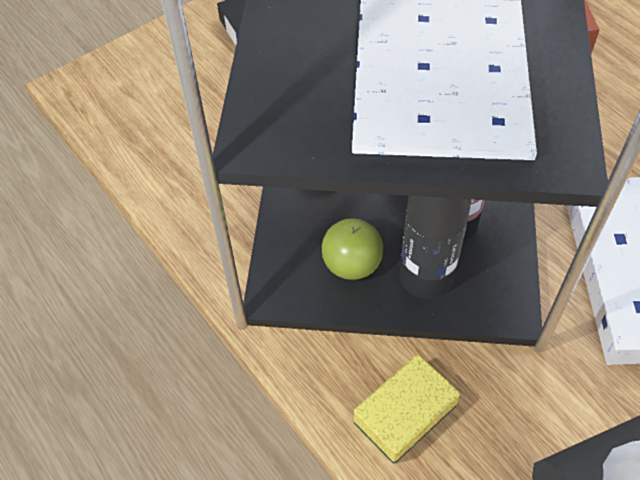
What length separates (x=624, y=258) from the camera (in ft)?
2.856

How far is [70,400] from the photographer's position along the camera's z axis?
1519 mm

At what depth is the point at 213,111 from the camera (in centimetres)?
105.2

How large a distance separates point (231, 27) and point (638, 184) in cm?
56.5

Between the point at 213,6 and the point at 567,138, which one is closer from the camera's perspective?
the point at 567,138

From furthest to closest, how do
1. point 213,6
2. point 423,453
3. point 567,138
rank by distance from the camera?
point 213,6 → point 423,453 → point 567,138

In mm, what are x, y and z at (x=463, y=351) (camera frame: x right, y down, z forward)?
(152, 118, 853)

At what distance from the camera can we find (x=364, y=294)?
877mm

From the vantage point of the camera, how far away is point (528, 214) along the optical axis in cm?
93.1

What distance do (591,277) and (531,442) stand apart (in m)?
0.198

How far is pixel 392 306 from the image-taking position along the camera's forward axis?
0.868 meters

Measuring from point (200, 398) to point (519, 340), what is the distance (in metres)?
0.821

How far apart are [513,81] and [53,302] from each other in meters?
1.212

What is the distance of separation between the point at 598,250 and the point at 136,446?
942mm

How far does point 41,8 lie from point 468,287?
1.685 m

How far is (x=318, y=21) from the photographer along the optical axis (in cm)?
75.2

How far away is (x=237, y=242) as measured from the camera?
93.7 centimetres

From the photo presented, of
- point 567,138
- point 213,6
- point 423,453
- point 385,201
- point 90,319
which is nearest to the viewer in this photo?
point 567,138

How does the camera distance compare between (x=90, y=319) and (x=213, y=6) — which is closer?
(x=213, y=6)

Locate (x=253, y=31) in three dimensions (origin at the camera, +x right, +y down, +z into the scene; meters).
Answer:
(-0.062, -0.193, 0.746)

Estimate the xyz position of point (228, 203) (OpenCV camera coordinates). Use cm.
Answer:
(-11.0, -4.4, 96.8)

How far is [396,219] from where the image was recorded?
93.1 centimetres
